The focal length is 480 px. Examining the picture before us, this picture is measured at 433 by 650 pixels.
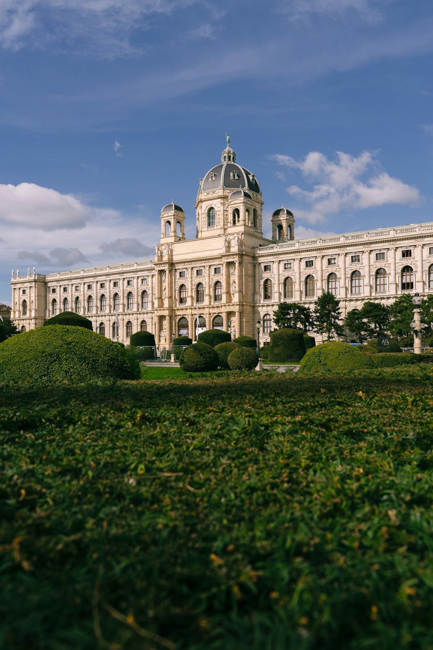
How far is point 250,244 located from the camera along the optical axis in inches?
2298

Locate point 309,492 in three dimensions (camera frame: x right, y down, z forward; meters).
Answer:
(0.64, 1.16, 3.36)

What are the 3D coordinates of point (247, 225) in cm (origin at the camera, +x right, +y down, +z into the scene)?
(366, -1198, 5809)

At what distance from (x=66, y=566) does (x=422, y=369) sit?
46.8 feet

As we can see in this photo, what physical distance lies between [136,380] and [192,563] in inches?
354

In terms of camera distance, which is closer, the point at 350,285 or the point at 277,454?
the point at 277,454

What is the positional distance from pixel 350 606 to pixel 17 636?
135 centimetres

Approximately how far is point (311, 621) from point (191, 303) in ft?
190

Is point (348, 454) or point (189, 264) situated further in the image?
point (189, 264)

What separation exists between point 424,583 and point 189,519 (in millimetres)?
1290

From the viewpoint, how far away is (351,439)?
478 cm

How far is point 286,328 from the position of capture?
35.5 meters

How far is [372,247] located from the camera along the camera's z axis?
50.0 m

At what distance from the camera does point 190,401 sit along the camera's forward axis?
6.50 m

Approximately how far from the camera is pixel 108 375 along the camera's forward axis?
1148cm

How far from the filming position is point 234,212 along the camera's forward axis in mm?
59812

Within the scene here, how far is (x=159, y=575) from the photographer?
2266mm

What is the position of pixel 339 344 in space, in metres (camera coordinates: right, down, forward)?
(4.34, 0.68, 17.12)

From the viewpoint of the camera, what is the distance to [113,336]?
238ft

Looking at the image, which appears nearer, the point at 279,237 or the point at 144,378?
the point at 144,378

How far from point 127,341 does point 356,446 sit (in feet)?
219

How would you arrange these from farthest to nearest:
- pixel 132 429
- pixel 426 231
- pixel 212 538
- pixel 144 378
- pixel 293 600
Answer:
pixel 426 231, pixel 144 378, pixel 132 429, pixel 212 538, pixel 293 600

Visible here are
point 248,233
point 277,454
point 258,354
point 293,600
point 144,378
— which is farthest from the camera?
point 248,233
